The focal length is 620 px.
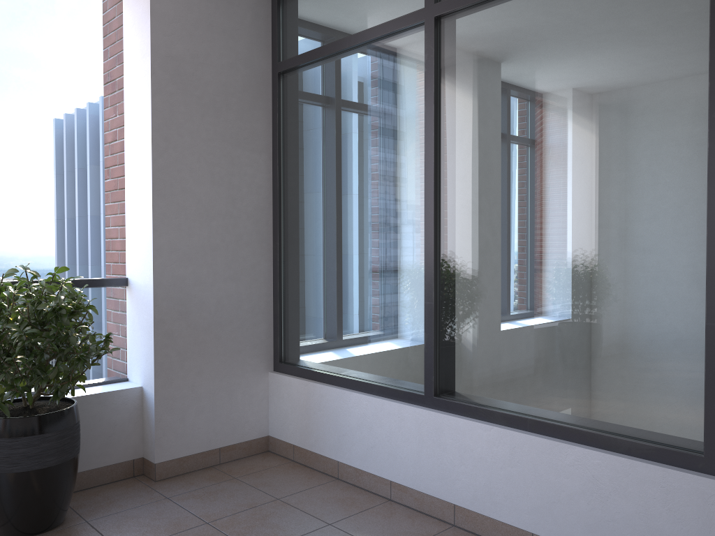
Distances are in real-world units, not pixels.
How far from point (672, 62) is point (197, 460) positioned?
9.99 ft

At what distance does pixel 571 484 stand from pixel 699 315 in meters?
0.81

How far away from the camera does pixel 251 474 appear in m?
3.48

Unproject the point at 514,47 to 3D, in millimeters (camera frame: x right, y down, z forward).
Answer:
(663, -935, 2619)

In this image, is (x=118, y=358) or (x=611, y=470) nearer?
(x=611, y=470)

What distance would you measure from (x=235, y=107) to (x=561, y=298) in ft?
7.28

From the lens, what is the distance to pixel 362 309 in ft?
10.9

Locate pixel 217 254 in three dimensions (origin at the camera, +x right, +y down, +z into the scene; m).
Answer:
(-0.82, -0.08, 3.61)

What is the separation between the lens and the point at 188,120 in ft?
11.4

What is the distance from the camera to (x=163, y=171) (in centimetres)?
337

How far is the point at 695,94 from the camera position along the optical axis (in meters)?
2.11

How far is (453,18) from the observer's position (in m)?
2.85

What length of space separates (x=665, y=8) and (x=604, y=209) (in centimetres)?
73

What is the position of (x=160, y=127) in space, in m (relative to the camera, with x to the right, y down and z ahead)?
(-1.07, -0.76, 3.35)

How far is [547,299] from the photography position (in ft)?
8.30

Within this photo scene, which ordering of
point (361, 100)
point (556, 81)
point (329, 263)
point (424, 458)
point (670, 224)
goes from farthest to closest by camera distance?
1. point (329, 263)
2. point (361, 100)
3. point (424, 458)
4. point (556, 81)
5. point (670, 224)

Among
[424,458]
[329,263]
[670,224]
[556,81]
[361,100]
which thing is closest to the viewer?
[670,224]

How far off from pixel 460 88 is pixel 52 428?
2363 millimetres

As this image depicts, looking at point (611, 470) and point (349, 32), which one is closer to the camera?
point (611, 470)

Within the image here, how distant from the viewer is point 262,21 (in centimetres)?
379

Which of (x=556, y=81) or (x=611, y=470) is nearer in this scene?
(x=611, y=470)

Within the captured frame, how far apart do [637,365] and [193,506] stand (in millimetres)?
2153

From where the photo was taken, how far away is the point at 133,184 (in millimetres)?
3491
